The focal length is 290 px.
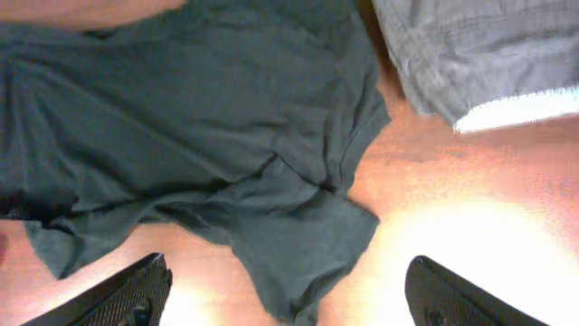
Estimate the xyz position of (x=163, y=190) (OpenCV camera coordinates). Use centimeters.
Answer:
(-19.1, 4.4, 45.4)

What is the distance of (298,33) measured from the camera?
0.410 metres

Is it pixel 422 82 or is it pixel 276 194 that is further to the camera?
pixel 276 194

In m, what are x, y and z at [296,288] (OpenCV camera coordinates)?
(0.013, 0.176, 0.408)

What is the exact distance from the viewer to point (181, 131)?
0.448m

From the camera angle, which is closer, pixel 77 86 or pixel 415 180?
pixel 415 180

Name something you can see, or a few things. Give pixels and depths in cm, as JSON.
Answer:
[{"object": "pale hem", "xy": [520, 110], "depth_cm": 33.3}, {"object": "sleeve", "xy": [308, 244], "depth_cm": 39.8}]

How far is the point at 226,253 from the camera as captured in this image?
43.9cm

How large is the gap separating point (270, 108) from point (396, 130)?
17.5cm

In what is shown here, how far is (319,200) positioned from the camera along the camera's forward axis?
1.311 feet

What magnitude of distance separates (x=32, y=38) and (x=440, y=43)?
24.80 inches

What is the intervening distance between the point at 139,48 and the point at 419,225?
48.8 centimetres

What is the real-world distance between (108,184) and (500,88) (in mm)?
563

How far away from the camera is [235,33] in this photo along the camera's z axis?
42.7cm

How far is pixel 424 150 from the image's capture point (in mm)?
383

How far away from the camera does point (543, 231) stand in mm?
360

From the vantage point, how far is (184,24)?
442mm

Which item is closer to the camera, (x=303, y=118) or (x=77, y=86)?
(x=303, y=118)
